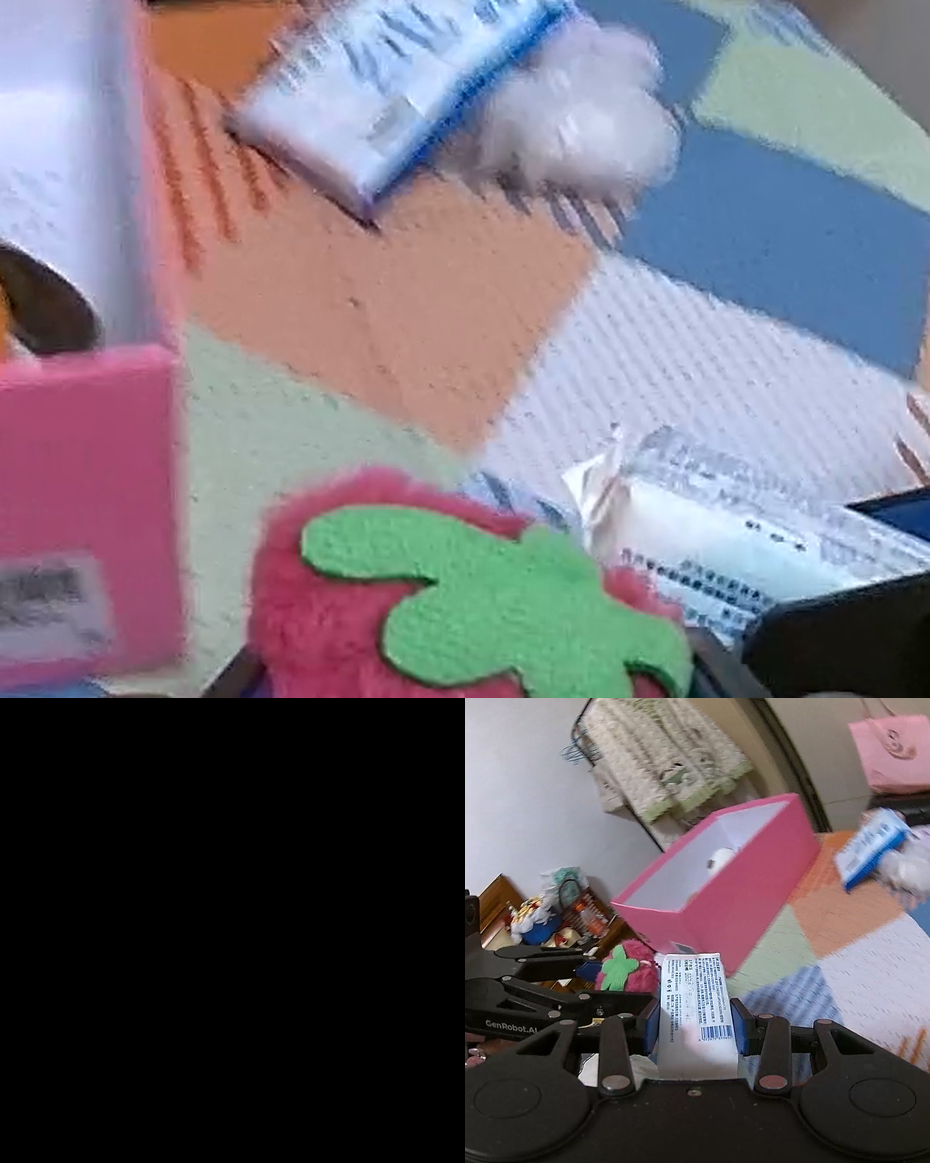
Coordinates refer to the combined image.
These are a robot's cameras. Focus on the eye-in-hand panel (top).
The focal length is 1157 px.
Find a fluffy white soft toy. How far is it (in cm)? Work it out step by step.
Position in the image: (587, 116)
Edges: (514, 68), (641, 195)
Size in the image = sqrt((641 - 514)**2 + (195 - 68)**2) = 180 px
Actual size ~ 7.0 cm
Depth = focal length * actual size / size in the image = 1157 * 7.0 / 180 = 45.0 cm
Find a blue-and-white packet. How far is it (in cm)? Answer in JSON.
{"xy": [399, 62], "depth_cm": 42.1}
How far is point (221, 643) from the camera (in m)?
0.283
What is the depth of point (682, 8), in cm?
59.3
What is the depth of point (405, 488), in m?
0.150
